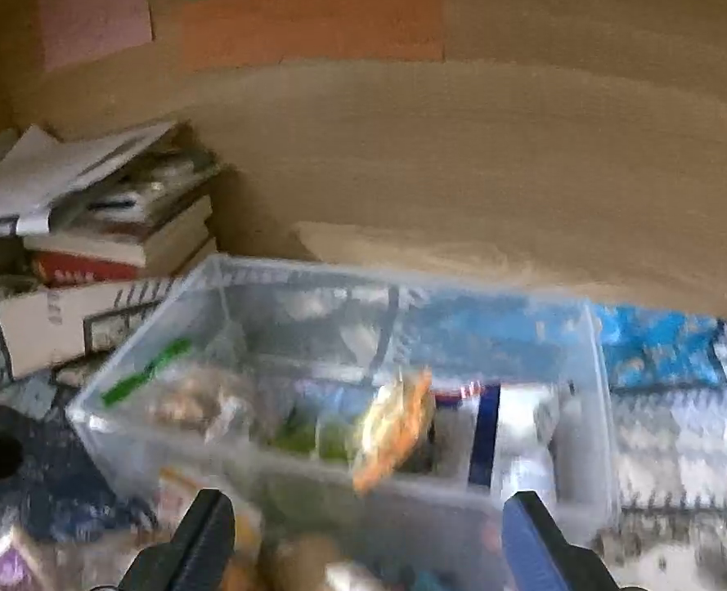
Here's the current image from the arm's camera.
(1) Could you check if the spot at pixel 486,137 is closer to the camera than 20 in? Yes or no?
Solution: Yes.
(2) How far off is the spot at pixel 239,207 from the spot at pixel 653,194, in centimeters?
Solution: 32.6
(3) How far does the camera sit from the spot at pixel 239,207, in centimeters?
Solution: 42.4
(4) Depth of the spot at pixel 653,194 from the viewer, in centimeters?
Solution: 29.8
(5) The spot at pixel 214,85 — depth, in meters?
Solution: 0.370
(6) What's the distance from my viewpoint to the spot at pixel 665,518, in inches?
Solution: 8.6
